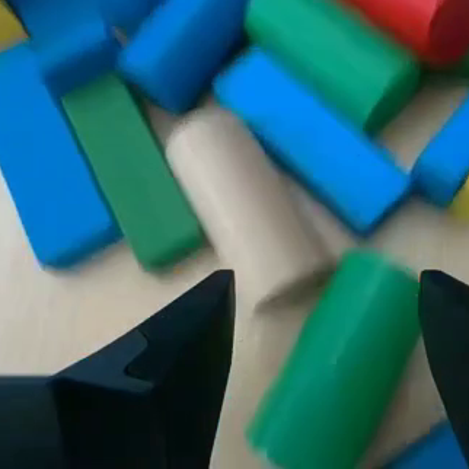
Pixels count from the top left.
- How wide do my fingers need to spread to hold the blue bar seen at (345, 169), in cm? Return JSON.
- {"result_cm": 2.5}
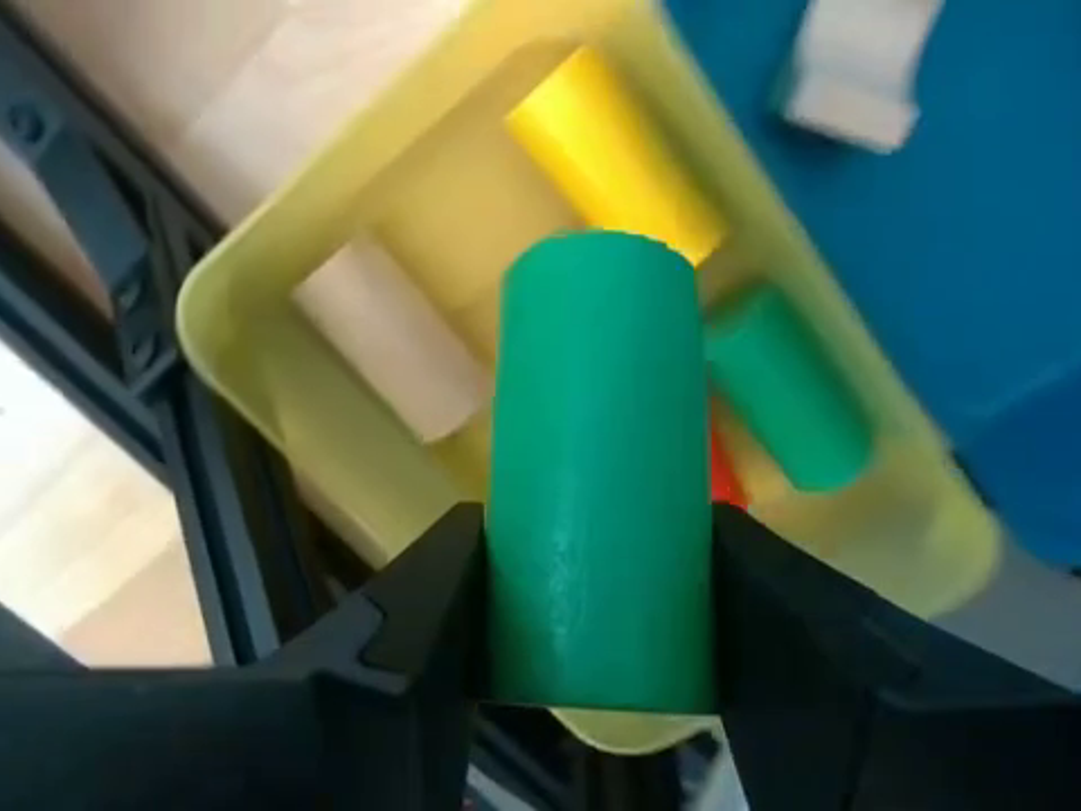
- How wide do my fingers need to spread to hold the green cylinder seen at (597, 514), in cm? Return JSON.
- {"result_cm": 2.7}
